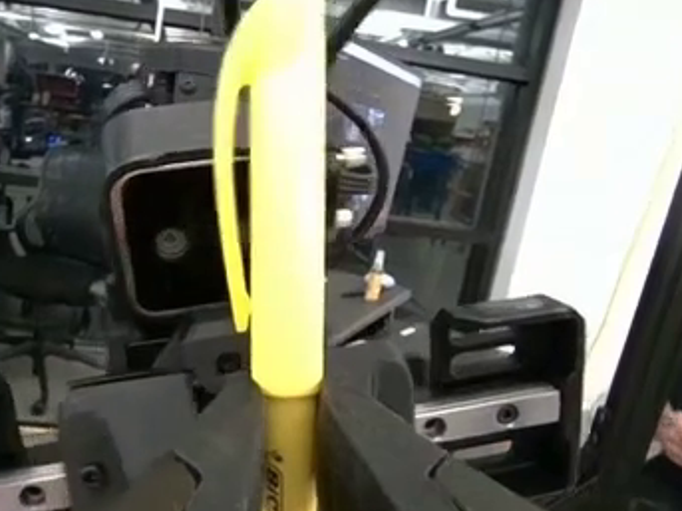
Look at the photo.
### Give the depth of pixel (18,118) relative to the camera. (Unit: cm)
~309.5 centimetres

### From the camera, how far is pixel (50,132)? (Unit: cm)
~314.2 centimetres

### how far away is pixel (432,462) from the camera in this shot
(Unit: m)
~0.072 metres

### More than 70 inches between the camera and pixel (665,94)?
yes

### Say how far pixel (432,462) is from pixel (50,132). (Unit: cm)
~348.0 centimetres

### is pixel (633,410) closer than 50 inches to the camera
yes

